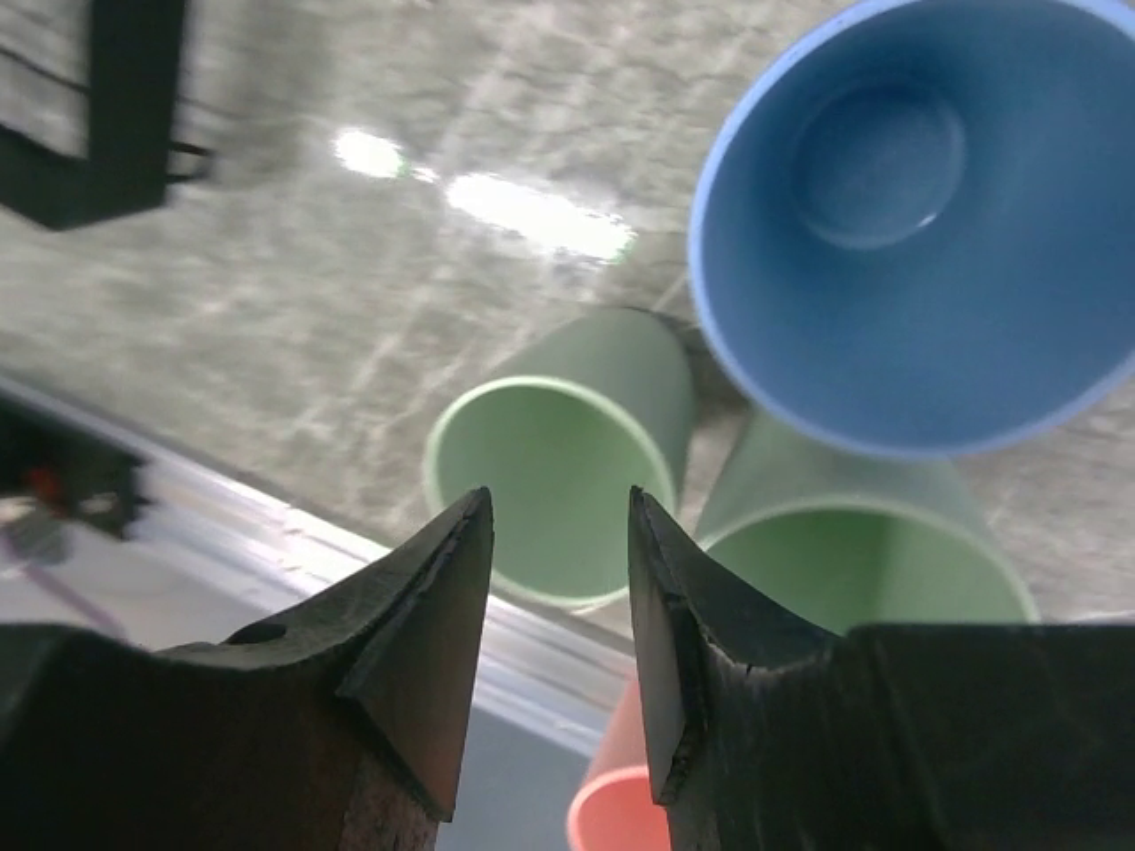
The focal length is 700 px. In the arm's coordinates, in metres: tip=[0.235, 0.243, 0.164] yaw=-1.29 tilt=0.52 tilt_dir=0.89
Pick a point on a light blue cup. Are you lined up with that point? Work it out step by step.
Light blue cup: pixel (905, 231)
Going straight down, the gripper lands at: (625, 402)
Gap right in the image ≈ 0.075 m
Gap up in the image ≈ 0.036 m
Image right, in the arm's axes = (cos(yaw), sin(yaw)) = (cos(-1.29), sin(-1.29)) = (0.277, -0.961)
Image up, in the arm's axes = (-sin(yaw), cos(yaw)) = (0.961, 0.277)
Move = gap right × image right + gap up × image up = 0.075 × (0.277, -0.961) + 0.036 × (0.961, 0.277) = (0.055, -0.062) m
Target = tip + move = (0.235, 0.243) + (0.055, -0.062) = (0.290, 0.181) m
Length of the move = √(0.055² + (-0.062)²) = 0.083 m
Lined up (within 0.02 m)? 0.083 ≥ 0.02, so no
